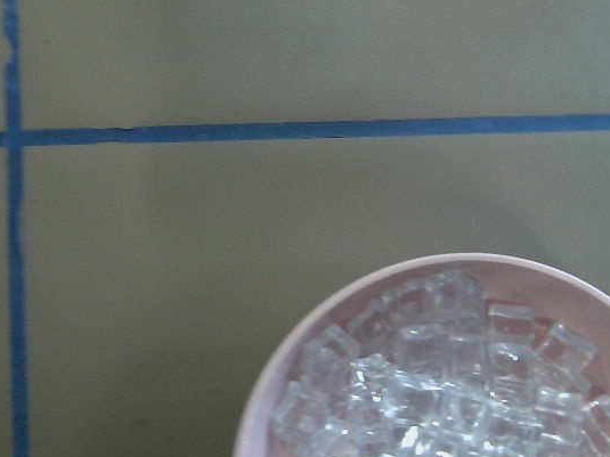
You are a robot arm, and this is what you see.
In this picture, how far from the camera is the spot at pixel [509, 136] in cm?
Approx. 31.9 cm

How far does the camera sit from the spot at pixel [543, 57] in cm?
Approx. 32.0 cm

Can you estimate how far the spot at pixel [460, 223] is from the spot at pixel [509, 136] in cm?
Approx. 6.2 cm

Report the depth value at the spot at pixel [221, 129]. (Unit: cm)
Approx. 32.1 cm

